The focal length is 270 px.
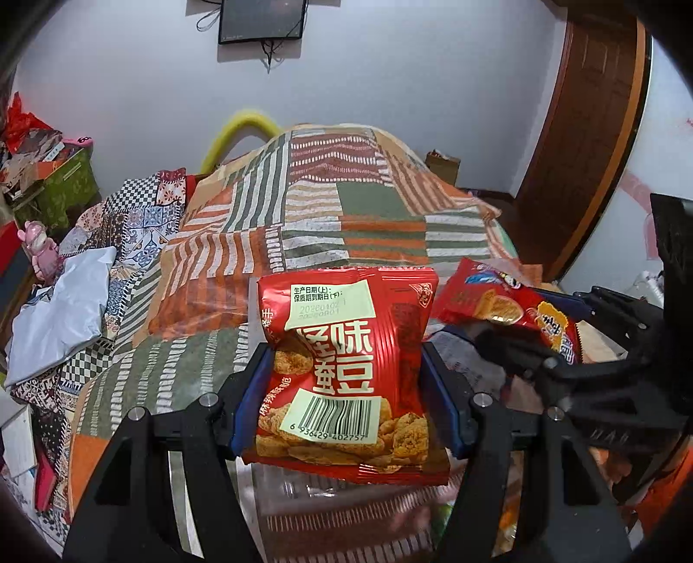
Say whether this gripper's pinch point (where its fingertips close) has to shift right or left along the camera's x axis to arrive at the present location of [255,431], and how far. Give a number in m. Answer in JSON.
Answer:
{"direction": "left", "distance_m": 0.032}

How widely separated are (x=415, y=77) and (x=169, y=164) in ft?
4.82

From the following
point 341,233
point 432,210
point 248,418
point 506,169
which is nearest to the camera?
point 248,418

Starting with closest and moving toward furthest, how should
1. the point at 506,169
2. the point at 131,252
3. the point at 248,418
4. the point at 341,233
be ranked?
the point at 248,418 → the point at 341,233 → the point at 131,252 → the point at 506,169

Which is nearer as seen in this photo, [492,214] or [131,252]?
[492,214]

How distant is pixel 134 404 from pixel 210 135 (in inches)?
55.36

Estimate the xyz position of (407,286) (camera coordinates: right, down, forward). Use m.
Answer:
(0.026, 0.003, 0.114)

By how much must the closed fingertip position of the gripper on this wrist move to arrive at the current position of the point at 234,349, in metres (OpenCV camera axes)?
(-0.104, 0.029, 0.093)

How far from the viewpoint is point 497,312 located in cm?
12.1

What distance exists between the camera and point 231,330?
0.792ft

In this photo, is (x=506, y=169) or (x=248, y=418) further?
(x=506, y=169)

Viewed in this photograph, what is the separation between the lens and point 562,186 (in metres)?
1.43

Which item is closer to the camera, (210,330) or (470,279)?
(470,279)

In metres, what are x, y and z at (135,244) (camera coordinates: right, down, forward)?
(-0.640, -0.108, 0.612)

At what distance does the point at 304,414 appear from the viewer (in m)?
0.09

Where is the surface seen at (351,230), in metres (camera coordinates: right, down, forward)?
(0.004, -0.063, 0.338)

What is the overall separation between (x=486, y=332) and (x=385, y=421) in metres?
0.07

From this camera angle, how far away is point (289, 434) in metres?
0.08

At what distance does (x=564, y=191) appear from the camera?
55.98 inches

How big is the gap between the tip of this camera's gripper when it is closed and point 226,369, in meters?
0.14

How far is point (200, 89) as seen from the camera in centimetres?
92.1

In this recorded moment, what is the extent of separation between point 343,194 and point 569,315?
36.3 centimetres

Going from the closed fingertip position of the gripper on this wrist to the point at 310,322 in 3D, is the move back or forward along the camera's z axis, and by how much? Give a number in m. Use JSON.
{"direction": "back", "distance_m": 0.030}

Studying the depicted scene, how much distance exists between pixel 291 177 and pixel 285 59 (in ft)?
3.46

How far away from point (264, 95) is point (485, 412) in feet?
4.83

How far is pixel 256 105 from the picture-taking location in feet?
3.59

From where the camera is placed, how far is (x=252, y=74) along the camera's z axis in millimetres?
964
